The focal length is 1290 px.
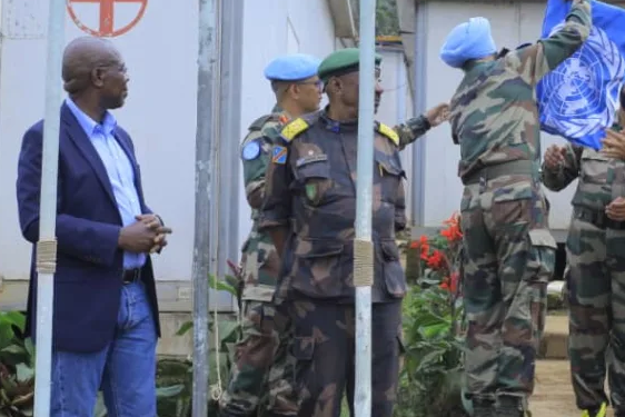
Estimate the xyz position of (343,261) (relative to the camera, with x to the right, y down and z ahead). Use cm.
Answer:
(12, 20, 489)

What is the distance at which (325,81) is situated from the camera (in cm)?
500

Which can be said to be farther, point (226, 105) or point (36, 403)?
point (226, 105)

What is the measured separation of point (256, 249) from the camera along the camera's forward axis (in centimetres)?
591

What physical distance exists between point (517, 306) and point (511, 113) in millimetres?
874

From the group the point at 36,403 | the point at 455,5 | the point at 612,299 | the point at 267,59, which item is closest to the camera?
the point at 36,403

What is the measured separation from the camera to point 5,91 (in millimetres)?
6960

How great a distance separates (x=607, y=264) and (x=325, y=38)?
26.5ft

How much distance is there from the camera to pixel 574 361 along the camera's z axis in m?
6.34

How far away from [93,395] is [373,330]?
3.54 ft

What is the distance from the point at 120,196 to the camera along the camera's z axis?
180 inches

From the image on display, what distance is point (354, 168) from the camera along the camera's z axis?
493cm

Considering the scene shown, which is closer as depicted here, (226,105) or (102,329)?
(102,329)

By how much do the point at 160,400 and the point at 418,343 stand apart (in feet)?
4.34

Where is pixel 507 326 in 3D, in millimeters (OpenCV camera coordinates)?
(880, 532, 5798)

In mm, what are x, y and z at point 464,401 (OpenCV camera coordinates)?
(710, 905, 6012)

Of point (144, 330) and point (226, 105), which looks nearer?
point (144, 330)

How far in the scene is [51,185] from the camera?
365 centimetres

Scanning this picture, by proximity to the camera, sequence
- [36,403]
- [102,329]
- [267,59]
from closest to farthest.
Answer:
[36,403] < [102,329] < [267,59]

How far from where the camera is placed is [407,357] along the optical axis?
6431 millimetres

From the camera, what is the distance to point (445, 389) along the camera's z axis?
618 cm

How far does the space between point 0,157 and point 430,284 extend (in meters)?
4.66

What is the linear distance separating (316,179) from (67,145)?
0.99 metres
